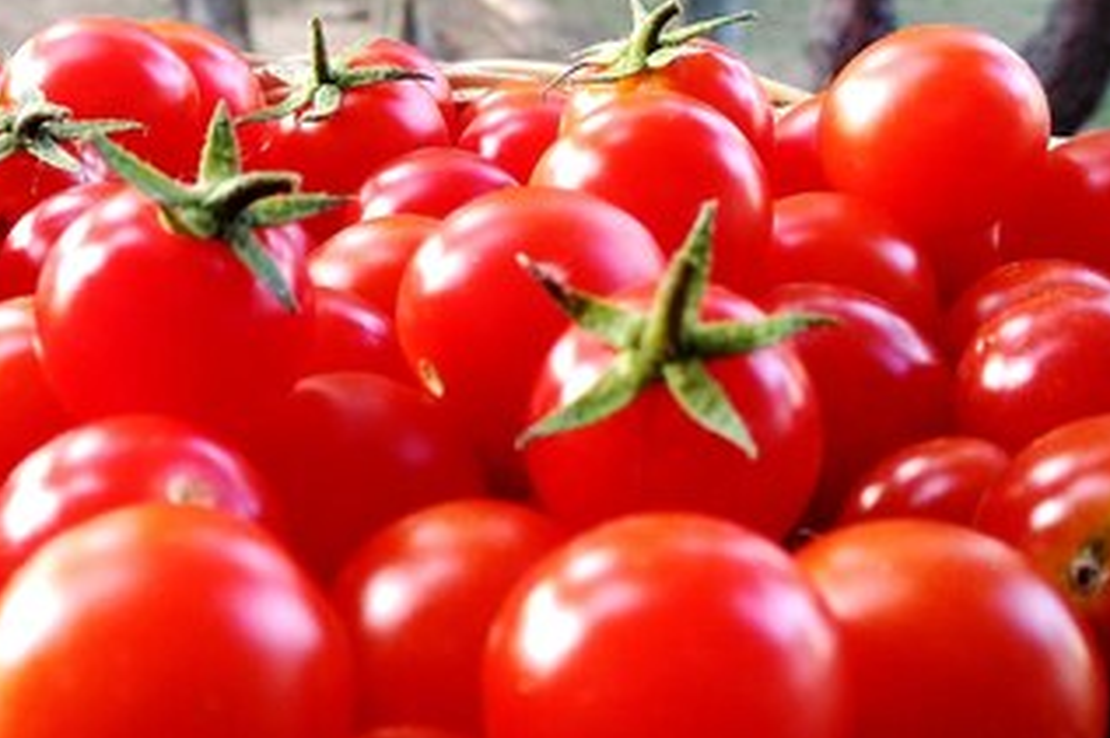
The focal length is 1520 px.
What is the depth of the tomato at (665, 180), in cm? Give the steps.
Edges: (542, 155), (764, 271)
True span ≈ 2.8 cm
Span in pixels = √((764 − 542)² + (271 − 155)²) = 250 px
Depth = focal length × true span ÷ span in pixels = 1520 × 2.8 ÷ 250 = 17.0 cm
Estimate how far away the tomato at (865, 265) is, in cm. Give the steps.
Edges: (769, 242), (940, 294)
True span ≈ 2.2 cm
Span in pixels = √((940 − 769)² + (294 − 242)²) = 179 px
Depth = focal length × true span ÷ span in pixels = 1520 × 2.2 ÷ 179 = 18.7 cm
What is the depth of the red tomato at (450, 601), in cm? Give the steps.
Edges: (453, 501), (453, 732)
True span ≈ 2.0 cm
Span in pixels = 732 − 501 = 231 px
Depth = focal length × true span ÷ span in pixels = 1520 × 2.0 ÷ 231 = 13.2 cm
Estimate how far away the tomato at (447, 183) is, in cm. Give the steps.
Edges: (358, 218), (490, 159)
True span ≈ 1.9 cm
Span in pixels = √((490 − 358)² + (218 − 159)²) = 145 px
Depth = focal length × true span ÷ span in pixels = 1520 × 1.9 ÷ 145 = 19.9 cm
